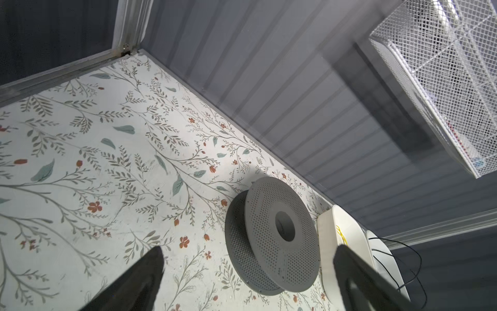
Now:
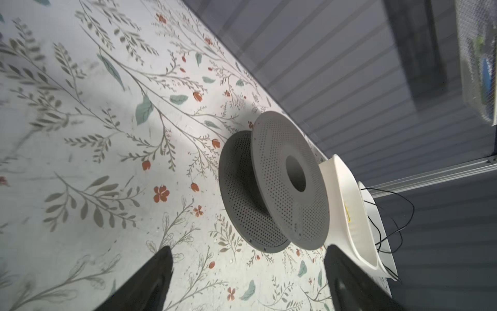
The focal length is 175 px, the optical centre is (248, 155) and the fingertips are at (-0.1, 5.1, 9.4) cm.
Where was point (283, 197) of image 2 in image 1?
[269, 245]
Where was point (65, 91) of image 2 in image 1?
[138, 180]
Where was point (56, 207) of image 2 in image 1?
[129, 249]
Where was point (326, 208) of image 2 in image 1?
[316, 256]
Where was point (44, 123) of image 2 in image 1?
[127, 201]
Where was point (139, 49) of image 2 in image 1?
[177, 145]
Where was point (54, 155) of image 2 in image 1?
[130, 219]
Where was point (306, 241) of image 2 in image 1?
[290, 284]
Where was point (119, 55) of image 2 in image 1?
[165, 152]
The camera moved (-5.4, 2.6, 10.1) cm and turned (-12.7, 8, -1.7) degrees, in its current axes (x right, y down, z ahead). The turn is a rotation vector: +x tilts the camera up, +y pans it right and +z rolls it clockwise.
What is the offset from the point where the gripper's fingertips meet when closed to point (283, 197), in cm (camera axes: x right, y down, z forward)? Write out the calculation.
Match in image 1: (269, 245)
Lens distortion: small
With the camera's turn undone = (269, 245) rotated by (12.7, -8, 1.7) degrees = (242, 200)
Disparity in x = 242 − 283 = -41 px
Pixels from centre = 242 − 248 = -6 px
Depth = (focal length × move right − pixels from centre × move ahead) / disparity = (175 × (-5.4) − (-6) × 10.1) / (-41) = (-945 − (-60.6)) / (-41) = -884.4 / (-41) = 21.6 cm
Right of the camera ≈ 4.3 cm
Down from the camera ≈ 4.8 cm
Offset = (right, down, depth) − fingertips = (4.3, 4.8, 21.6) − (-0.1, 5.1, 9.4) = (4.4, -0.3, 12.2) cm
Between the fingers? no
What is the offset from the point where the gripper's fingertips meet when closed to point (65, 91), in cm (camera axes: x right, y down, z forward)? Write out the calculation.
Match in image 1: (138, 180)
Lens distortion: small, but non-square pixels can throw off triangulation
Estimated depth ≈ 15.3 cm
Right of the camera ≈ -16.1 cm
Down from the camera ≈ -5.3 cm
Offset = (right, down, depth) − fingertips = (-16.1, -5.3, 15.3) − (-0.1, 5.1, 9.4) = (-16.0, -10.4, 5.9) cm
Between the fingers? no
